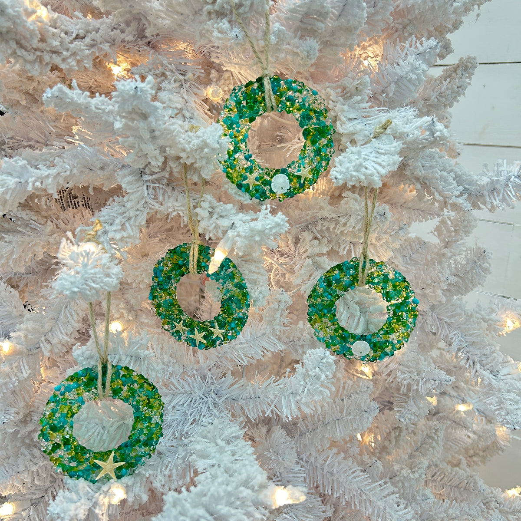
How wide is the ornament hanging from branch near [364, 284], for grasping purposes? In meters, please. Tell me briefly. Looks like 0.080 m.
How big is the jute string near [93, 320] along its longest side? In meters, please. Tell me briefly. It comes to about 0.112 m.
Jaw opening for the fused glass wreath near [307, 120]? In meters, please. Tell me briefly. I'd say 0.075 m.
